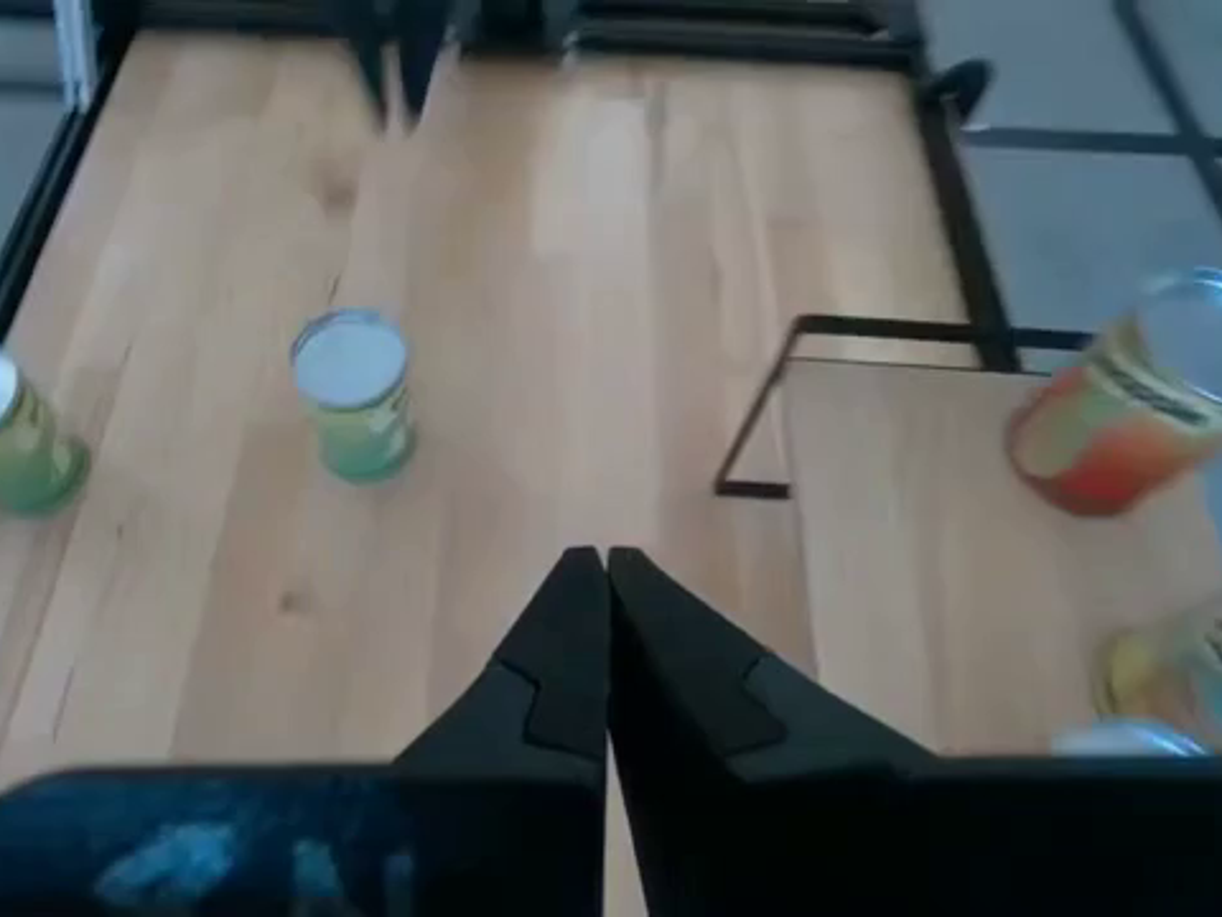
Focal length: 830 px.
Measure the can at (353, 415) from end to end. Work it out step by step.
Real size: about 11.2 cm
Edges: (344, 309), (360, 481)
Size in the image = sqrt((360 - 344)^2 + (481 - 309)^2) = 173 px
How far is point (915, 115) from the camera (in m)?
0.733
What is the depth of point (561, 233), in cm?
65.8
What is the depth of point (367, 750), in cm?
46.9
